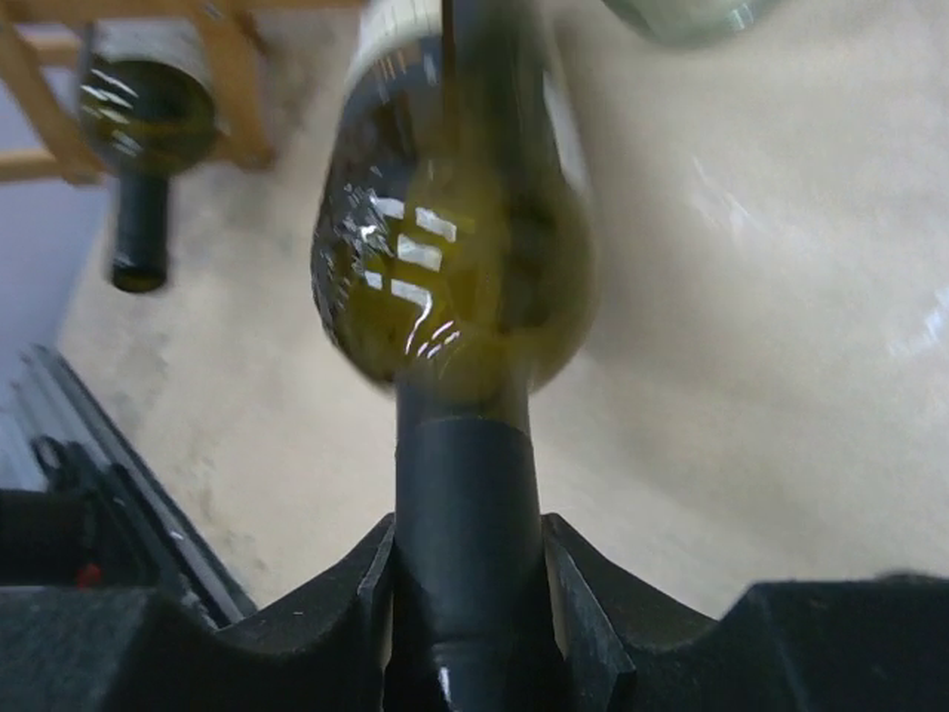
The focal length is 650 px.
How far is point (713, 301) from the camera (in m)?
0.21
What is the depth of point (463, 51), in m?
0.16
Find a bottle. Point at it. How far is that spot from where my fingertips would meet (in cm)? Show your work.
Where the fingertips would meet: pixel (475, 523), depth ≈ 14.6 cm
Bottle: pixel (144, 89), depth ≈ 33.5 cm
Ahead = object depth - fingertip depth = 33.5 - 14.6 = 18.9 cm
Right of the fingertips ≈ -17.7 cm
Down from the fingertips ≈ -18.0 cm
Distance = sqrt(ahead^2 + right^2 + down^2) = sqrt(18.9^2 + (-17.7)^2 + (-18.0)^2) = 31.5 cm
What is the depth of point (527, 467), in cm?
12.2
